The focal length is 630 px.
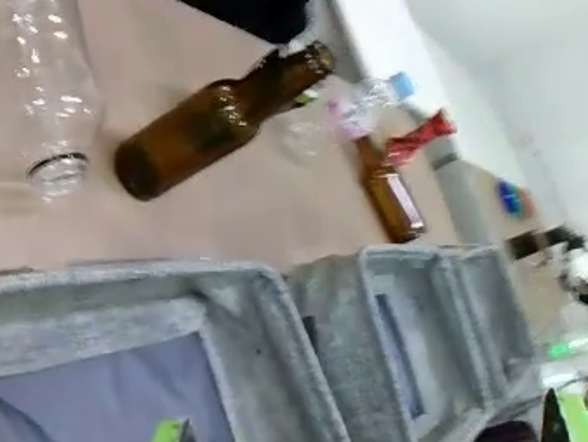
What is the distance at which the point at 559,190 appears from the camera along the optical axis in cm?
346.4

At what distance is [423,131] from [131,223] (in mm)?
660

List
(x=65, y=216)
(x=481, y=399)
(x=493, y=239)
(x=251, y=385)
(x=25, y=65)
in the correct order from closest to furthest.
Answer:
1. (x=25, y=65)
2. (x=65, y=216)
3. (x=251, y=385)
4. (x=481, y=399)
5. (x=493, y=239)

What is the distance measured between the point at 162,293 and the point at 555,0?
323.3 centimetres

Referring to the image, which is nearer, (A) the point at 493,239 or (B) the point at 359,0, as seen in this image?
(B) the point at 359,0

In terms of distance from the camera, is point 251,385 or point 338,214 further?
point 338,214

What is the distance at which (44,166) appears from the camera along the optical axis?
1.215 feet

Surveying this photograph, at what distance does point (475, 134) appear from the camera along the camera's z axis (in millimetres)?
2346

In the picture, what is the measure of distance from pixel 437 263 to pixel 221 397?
1.263 feet

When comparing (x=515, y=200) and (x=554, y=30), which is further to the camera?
(x=554, y=30)

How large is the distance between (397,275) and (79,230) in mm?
456

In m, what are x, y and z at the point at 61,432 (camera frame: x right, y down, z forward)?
(-0.142, 0.125, 0.348)

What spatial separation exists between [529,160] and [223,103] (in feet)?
11.239

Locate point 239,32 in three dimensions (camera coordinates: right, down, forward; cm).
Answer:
(-7.2, -24.0, 77.8)

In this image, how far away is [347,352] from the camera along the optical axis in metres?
0.521

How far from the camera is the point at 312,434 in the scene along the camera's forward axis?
0.471 metres

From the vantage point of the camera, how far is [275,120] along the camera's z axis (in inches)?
30.22

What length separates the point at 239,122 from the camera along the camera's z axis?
44.7 cm

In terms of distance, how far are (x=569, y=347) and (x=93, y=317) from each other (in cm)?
254.3

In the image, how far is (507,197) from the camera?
7.765 feet

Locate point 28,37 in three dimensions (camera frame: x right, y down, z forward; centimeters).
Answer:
(-18.1, -12.5, 39.2)

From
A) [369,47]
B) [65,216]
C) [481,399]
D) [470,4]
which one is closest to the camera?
[65,216]

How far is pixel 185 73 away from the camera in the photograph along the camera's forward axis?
636 millimetres
